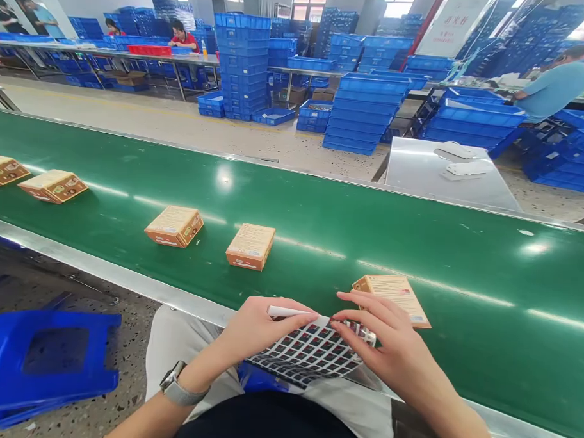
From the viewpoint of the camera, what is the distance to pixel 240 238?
0.400 m

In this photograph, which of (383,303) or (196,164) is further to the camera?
(196,164)

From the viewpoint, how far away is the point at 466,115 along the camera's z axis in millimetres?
2017

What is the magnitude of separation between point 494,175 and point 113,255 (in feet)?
4.371

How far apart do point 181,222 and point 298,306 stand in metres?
0.322

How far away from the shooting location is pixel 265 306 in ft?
0.817

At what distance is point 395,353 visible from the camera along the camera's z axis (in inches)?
8.46

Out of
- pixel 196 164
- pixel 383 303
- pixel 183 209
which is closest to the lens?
pixel 383 303

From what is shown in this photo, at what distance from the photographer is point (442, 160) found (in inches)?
39.84

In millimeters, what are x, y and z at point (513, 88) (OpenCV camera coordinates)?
(2371, -1862, 2560)

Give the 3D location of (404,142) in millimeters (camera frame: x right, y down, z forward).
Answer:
(535, -490, 1081)

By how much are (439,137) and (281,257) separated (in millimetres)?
2650

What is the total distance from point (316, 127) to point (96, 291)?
10.476ft

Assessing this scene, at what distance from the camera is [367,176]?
2.040m

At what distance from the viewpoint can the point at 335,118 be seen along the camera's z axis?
2.137 meters

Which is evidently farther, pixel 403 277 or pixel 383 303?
pixel 403 277

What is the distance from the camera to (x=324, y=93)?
3.089 meters

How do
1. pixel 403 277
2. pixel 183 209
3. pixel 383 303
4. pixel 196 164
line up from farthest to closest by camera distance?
pixel 196 164 → pixel 183 209 → pixel 403 277 → pixel 383 303

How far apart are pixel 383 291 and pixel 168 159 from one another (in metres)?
0.848

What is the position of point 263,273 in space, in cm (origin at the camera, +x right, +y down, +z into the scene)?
(-6.3, 15.4, 42.4)

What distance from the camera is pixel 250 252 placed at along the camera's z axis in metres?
0.384

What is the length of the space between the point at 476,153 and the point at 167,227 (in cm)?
131.3
